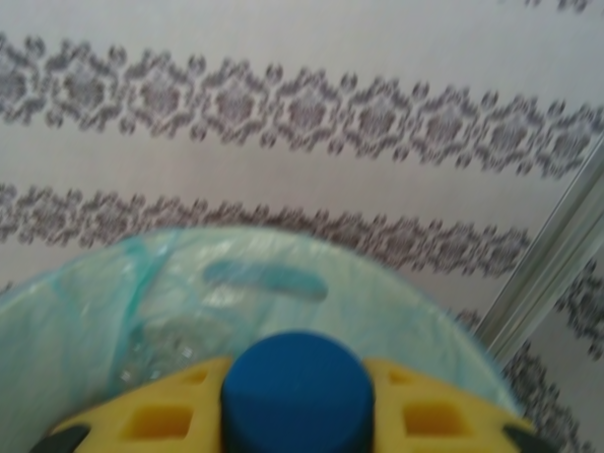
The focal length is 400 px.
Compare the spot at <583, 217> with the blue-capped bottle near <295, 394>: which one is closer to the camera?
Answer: The blue-capped bottle near <295, 394>.
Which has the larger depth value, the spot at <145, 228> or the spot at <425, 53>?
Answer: The spot at <145, 228>.
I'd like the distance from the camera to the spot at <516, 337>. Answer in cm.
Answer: 48.5 cm.
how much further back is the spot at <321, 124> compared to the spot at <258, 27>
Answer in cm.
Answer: 4.8 cm.
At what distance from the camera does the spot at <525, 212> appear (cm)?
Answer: 40.8 cm.
